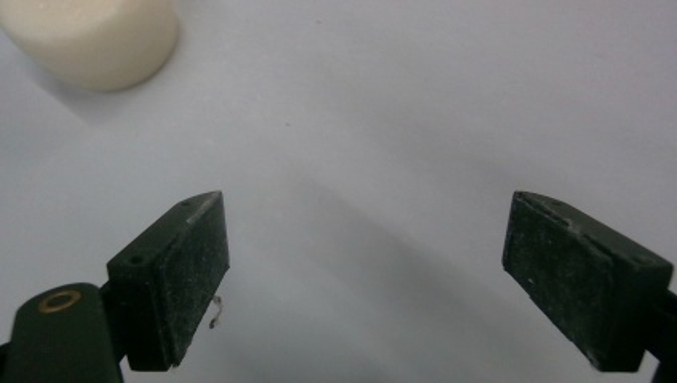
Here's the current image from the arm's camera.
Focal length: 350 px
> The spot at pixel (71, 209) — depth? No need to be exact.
It's about 14 centimeters away.
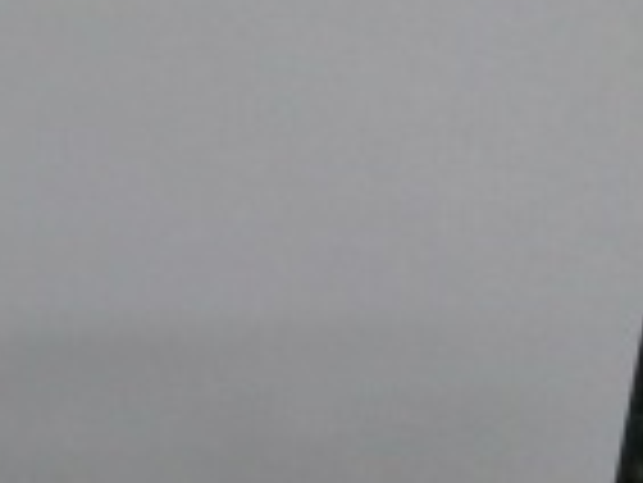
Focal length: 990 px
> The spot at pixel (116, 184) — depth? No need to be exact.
It's about 20 centimeters away.
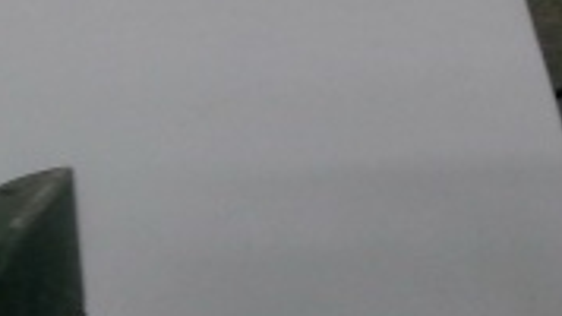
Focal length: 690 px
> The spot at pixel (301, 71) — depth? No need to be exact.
It's about 17 centimeters away.
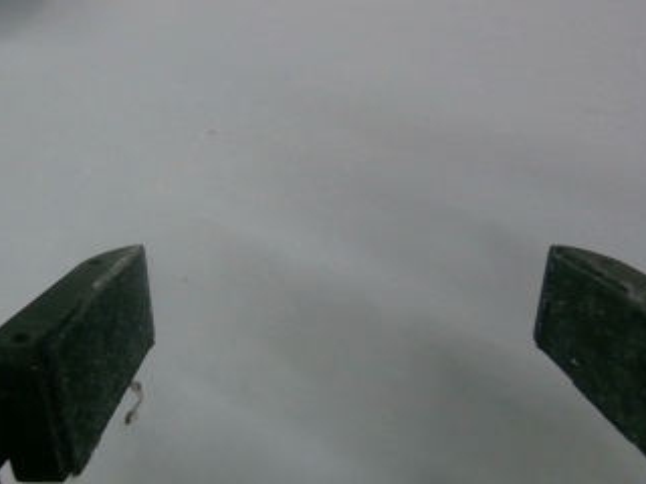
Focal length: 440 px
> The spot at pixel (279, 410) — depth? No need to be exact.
It's about 12 centimeters away.
